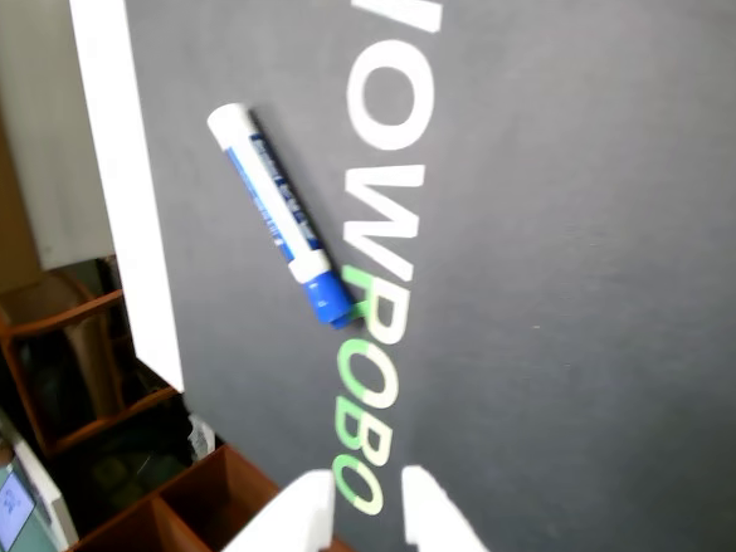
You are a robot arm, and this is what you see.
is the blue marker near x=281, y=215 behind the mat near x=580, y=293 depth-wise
yes
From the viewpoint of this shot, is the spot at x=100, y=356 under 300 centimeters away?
yes
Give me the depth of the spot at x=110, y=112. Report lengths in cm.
It's 31.1 centimeters away.
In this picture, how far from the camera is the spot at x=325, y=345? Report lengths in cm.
I'd say 24.2 centimeters.
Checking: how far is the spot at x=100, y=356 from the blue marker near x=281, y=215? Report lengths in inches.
Straight line: 58.9 inches.
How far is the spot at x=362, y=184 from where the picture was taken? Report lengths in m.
About 0.191 meters.
